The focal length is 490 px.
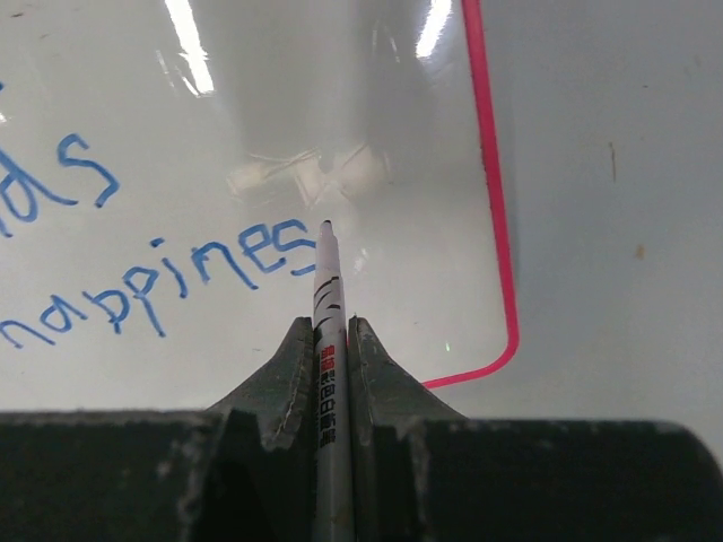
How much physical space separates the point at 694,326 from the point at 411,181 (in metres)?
0.201

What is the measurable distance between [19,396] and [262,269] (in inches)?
6.74

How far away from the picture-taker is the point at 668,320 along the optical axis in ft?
0.948

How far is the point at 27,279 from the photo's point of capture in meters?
0.221

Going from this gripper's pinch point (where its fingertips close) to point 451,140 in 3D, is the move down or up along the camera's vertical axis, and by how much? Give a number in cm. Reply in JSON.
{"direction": "up", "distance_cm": 7.0}

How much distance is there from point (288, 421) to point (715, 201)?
1.055ft

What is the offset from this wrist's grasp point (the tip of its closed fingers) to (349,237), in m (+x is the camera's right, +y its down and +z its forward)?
(0.003, -0.033, 0.070)

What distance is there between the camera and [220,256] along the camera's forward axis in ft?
0.723

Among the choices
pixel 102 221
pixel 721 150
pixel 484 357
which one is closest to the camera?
pixel 102 221

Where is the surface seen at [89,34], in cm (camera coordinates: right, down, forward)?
(-9.5, -8.3, 16.4)

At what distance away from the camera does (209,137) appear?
188 mm

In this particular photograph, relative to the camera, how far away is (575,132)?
316 mm

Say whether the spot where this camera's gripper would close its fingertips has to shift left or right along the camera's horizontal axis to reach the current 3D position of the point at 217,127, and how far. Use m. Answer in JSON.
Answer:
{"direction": "left", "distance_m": 0.047}

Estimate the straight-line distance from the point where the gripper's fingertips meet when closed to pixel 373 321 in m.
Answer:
0.101

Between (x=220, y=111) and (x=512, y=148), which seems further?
(x=512, y=148)

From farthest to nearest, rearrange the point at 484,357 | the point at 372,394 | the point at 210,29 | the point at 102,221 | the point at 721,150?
the point at 721,150 > the point at 484,357 > the point at 102,221 > the point at 210,29 > the point at 372,394

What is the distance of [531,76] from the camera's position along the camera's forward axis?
12.90 inches

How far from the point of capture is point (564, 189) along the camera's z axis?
12.21 inches

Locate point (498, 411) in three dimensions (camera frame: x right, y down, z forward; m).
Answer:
(0.081, 0.084, 0.293)

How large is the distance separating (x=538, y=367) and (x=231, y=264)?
19.0cm

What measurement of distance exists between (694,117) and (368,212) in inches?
9.20

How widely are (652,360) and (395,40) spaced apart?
9.23 inches

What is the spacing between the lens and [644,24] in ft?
1.064

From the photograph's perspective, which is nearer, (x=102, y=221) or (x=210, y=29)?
(x=210, y=29)

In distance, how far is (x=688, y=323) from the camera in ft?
0.942

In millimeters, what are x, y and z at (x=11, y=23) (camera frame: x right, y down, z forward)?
(-121, -86, 160)
